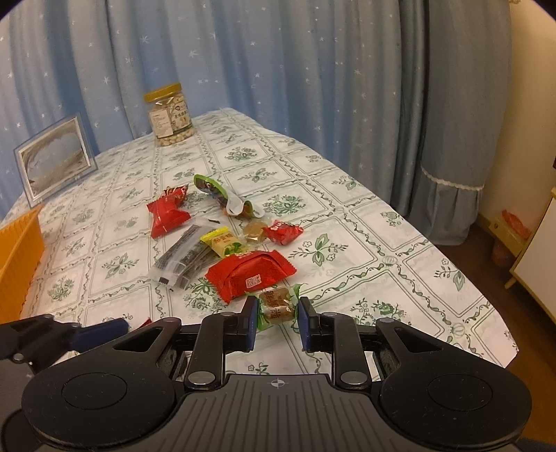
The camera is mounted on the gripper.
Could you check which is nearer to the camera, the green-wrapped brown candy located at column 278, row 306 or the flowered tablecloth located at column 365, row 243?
green-wrapped brown candy

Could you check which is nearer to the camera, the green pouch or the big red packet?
big red packet

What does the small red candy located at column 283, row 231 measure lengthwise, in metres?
0.034

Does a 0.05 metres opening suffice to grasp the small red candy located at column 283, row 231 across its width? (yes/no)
yes

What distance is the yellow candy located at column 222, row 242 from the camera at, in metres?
0.233

